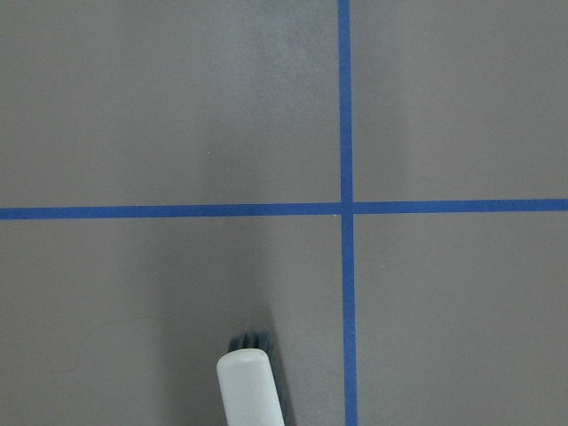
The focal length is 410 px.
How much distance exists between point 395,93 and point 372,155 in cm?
5.5

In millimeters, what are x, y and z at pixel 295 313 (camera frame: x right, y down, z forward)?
(9, 84, 339)

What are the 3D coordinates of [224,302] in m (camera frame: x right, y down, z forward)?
(-0.051, 0.075, 0.342)

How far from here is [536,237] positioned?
0.333 meters

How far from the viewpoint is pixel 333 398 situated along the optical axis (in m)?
0.335

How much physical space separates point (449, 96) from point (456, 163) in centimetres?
5.6

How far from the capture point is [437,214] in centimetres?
33.7

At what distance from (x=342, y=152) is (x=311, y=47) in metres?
0.092

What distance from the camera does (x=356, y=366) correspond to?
0.336 m

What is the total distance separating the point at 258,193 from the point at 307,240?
57 mm

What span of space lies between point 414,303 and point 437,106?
164 millimetres

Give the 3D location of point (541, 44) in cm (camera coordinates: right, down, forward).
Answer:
(21.2, -13.8, 33.7)

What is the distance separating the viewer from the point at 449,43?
34.0 centimetres

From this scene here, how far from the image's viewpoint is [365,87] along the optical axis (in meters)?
0.342

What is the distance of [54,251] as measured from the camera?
0.348 meters

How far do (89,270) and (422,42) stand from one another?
1.112 ft

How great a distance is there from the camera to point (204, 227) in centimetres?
34.4

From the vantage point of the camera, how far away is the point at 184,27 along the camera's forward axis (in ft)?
1.147
